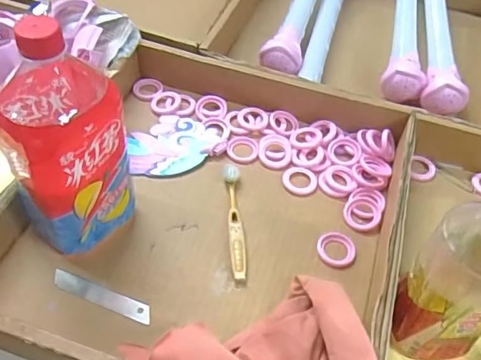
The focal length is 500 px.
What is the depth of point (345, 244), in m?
0.488
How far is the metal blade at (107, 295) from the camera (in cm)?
44.3
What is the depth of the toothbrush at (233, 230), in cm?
50.3
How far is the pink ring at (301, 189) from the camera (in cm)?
54.4
